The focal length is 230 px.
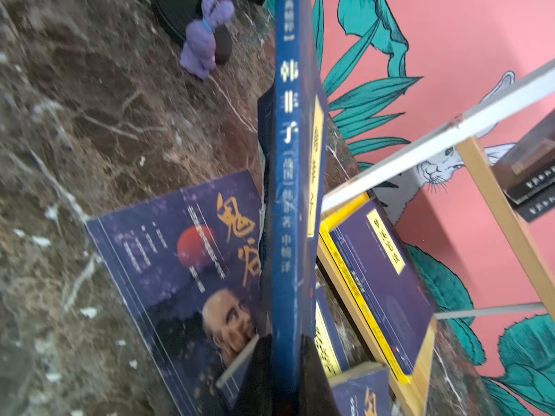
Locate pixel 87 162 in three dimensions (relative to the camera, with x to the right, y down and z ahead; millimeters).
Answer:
(-156, -35, 196)

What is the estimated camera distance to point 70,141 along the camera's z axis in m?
0.195

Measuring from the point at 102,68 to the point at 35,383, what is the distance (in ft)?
0.817

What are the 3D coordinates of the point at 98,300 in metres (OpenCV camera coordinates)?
(-0.126, 0.062, 0.165)

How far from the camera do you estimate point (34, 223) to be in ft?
0.529

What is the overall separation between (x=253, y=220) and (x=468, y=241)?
1.648 feet

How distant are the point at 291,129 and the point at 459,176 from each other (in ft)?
1.763

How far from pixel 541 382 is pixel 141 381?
2.600ft

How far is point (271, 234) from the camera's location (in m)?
0.074

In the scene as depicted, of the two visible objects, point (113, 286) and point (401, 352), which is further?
point (401, 352)

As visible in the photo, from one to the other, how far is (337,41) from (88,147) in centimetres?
51.8

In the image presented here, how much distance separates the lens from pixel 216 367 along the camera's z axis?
0.599 ft

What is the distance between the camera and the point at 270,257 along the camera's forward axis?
0.075 m

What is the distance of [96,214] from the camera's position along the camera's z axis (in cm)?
18.6

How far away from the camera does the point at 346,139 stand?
57.1cm

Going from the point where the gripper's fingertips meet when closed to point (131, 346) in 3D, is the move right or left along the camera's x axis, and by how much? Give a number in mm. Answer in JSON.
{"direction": "left", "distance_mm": 105}

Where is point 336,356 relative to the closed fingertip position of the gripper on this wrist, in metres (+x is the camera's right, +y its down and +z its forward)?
(0.066, 0.102, 0.162)

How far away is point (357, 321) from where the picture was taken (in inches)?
11.32

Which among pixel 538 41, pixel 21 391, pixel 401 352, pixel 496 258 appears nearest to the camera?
pixel 21 391

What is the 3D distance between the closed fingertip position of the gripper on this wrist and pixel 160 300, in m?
0.123

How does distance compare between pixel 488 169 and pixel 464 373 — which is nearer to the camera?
pixel 488 169

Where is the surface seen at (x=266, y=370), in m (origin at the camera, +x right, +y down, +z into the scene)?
(-0.003, 0.046, 0.070)

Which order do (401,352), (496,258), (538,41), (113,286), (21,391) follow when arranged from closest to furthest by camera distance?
(21,391) < (113,286) < (401,352) < (538,41) < (496,258)

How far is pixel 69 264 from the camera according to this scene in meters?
0.164

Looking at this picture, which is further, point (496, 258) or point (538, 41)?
point (496, 258)

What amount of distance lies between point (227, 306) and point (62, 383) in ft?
0.358

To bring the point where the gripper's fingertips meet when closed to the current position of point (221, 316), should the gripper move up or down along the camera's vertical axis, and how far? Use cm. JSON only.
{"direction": "down", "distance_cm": 3.5}
